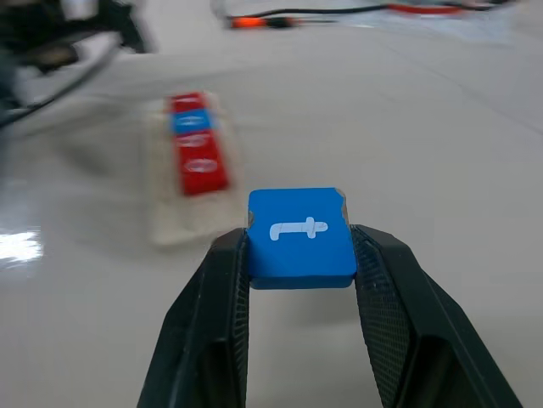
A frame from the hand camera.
- I need to know: is pixel 189,90 nearer the camera than pixel 442,21 is? True or false?
- True.
- I need to know: is pixel 264,277 nearer the camera than pixel 172,219 is? True or false?
- True.
- I need to know: is pixel 210,311 nearer the camera than pixel 296,237 is? True or false?
- True.
